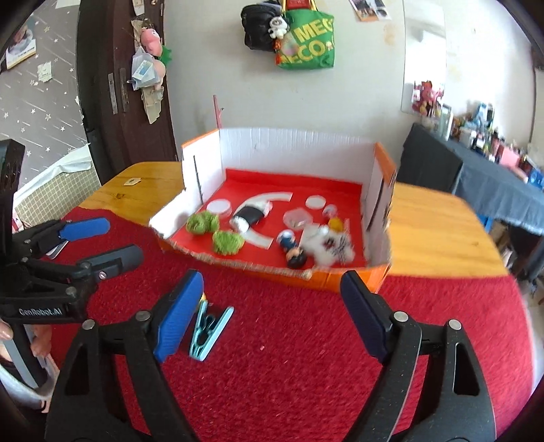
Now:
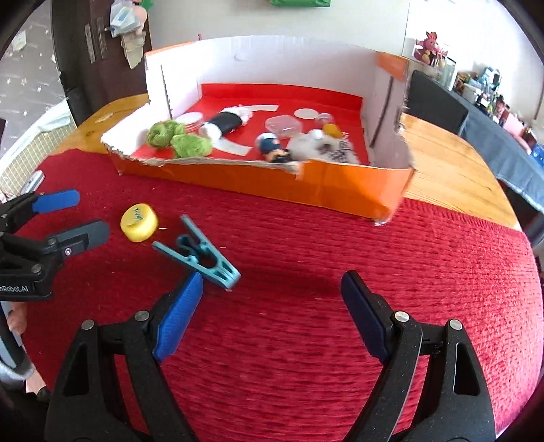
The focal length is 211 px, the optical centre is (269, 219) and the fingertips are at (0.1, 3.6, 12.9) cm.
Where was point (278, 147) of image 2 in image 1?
[294, 245]
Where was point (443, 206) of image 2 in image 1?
[423, 276]
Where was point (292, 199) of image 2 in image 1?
[305, 286]
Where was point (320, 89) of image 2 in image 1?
[327, 177]
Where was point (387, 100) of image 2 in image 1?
[378, 197]
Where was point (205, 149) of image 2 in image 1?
[240, 244]
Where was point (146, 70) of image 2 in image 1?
[183, 160]
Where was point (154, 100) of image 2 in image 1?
[188, 187]
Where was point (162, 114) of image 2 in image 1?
[195, 199]
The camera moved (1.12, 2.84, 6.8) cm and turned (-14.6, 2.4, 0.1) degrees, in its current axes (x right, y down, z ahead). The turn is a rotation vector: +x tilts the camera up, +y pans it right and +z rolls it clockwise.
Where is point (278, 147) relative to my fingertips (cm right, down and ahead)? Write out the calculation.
Match in image 1: (294, 245)
Lens distortion: small
Corrected for the turn = (294, 245) rotated by (14.6, -2.4, -0.1) degrees = (285, 191)
Parallax in y = 191 - 147 = 44 px
Pixels from centre = 191 - 219 = -28 px
Depth = (focal length * move down - pixels from centre * move ahead) / parallax = (211 * 2.84 - (-28) * 6.8) / 44 = (599.24 - (-190.4)) / 44 = 789.64 / 44 = 17.9 cm
Right of the camera ≈ 0.8 cm
Down from the camera ≈ -6.4 cm
From the fingertips = (right, down, depth) - fingertips = (0.8, -6.4, 17.9) - (0.1, 3.6, 12.9) = (0.7, -10.0, 5.0) cm
Between the fingers? no
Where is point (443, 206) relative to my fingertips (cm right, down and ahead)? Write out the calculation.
Match in image 1: (423, 276)
Lens distortion: too large to triangulate
Estimated depth ≈ 16.7 cm
Right of the camera ≈ 18.6 cm
Down from the camera ≈ -1.4 cm
From the fingertips = (right, down, depth) - fingertips = (18.6, -1.4, 16.7) - (0.1, 3.6, 12.9) = (18.5, -5.0, 3.8) cm
Between the fingers? no
